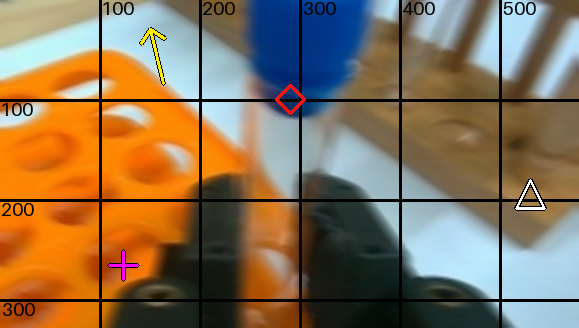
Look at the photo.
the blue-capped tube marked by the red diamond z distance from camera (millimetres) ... 62
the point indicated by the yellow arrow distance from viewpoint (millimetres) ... 277
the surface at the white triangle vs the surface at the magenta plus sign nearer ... surface at the magenta plus sign
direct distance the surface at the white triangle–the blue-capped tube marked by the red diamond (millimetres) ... 152
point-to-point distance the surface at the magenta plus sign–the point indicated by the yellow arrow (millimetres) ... 200
